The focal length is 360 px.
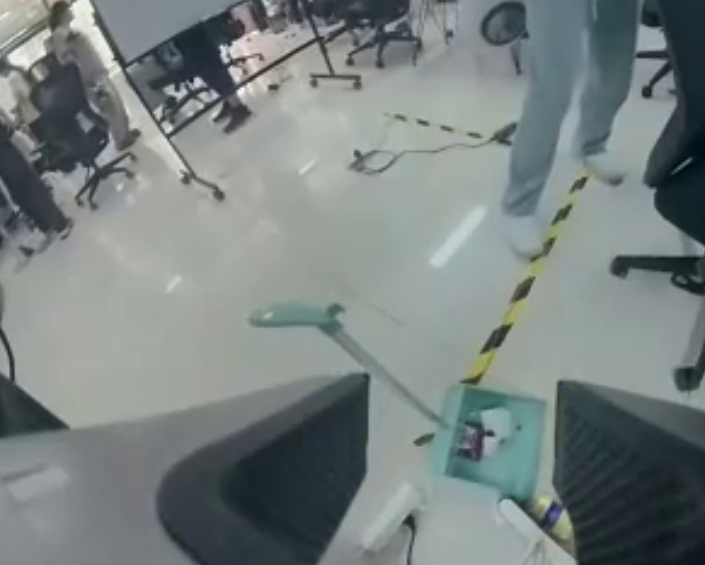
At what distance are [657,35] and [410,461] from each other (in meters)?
2.601

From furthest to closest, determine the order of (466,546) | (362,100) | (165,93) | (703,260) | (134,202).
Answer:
(165,93) > (134,202) > (362,100) > (466,546) > (703,260)

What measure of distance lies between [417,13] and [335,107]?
1.418m

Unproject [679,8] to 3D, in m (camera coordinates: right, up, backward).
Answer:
(0.477, 0.410, -0.305)

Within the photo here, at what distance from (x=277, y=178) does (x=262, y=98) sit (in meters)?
1.472

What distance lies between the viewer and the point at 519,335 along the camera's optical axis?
3.205 feet

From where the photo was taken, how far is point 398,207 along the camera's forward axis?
4.948 ft

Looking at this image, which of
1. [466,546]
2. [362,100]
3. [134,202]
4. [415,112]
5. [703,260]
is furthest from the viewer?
[134,202]

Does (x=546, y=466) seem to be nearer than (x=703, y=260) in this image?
No

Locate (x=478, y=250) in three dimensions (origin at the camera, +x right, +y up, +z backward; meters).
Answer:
(0.429, 0.101, -1.210)

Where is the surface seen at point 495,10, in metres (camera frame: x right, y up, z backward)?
(0.414, 0.866, -0.900)

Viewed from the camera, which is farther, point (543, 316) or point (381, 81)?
point (381, 81)

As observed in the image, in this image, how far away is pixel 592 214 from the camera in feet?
3.531

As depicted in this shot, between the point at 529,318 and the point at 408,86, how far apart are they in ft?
6.167

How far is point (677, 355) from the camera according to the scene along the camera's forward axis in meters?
0.726

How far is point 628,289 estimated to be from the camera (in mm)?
884

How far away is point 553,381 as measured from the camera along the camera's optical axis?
2.842 feet

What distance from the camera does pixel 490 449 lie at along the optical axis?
834 mm

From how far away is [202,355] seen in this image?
1.461 meters

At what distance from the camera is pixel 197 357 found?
146.9 centimetres

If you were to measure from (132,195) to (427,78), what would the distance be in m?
2.404

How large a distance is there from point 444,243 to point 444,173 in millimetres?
417

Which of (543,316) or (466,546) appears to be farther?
(543,316)
